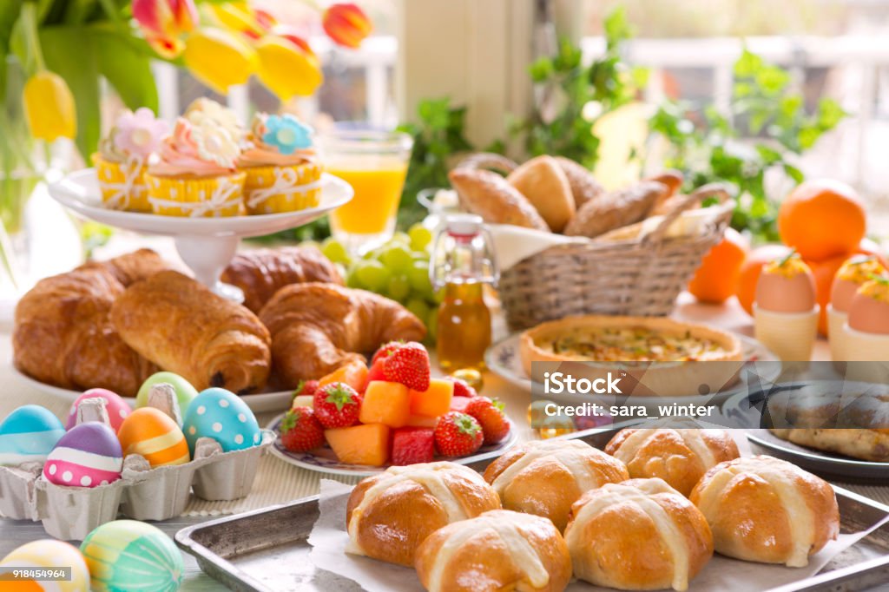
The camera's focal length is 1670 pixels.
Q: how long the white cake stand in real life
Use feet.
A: roughly 0.7 ft
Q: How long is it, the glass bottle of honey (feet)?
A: roughly 0.4 ft
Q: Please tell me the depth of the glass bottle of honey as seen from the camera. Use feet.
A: roughly 4.1 ft
